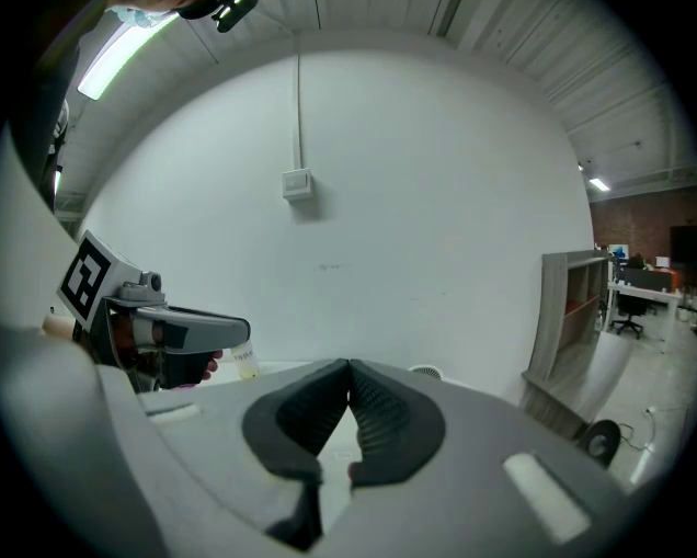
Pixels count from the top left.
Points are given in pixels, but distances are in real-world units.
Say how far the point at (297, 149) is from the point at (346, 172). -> 19.8 cm.
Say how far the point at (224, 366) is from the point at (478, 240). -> 105.0 cm.
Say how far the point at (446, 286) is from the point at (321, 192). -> 53.2 cm.
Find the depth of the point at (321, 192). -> 50.0 cm.
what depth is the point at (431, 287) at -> 52.9 cm.
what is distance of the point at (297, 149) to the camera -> 47.6 cm.
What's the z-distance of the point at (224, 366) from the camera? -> 48.3 cm.
